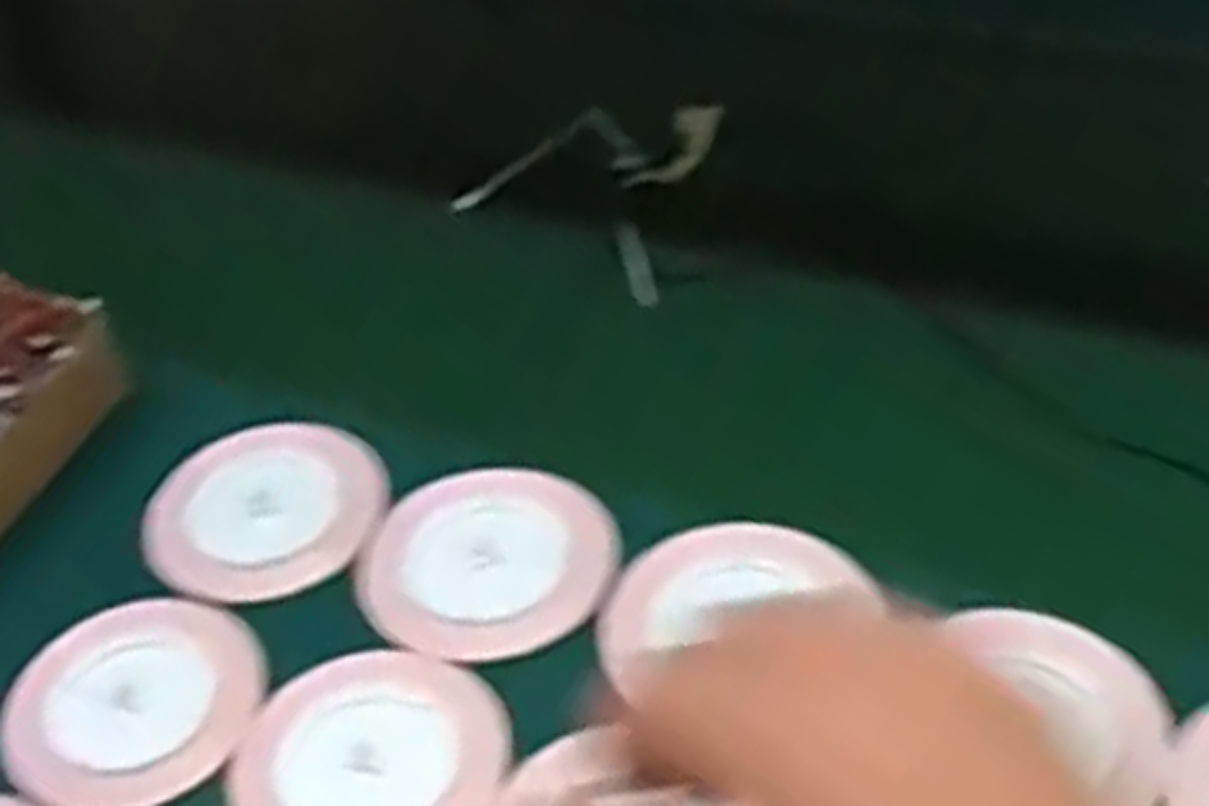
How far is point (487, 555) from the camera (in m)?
0.620
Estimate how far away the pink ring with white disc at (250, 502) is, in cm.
66.7
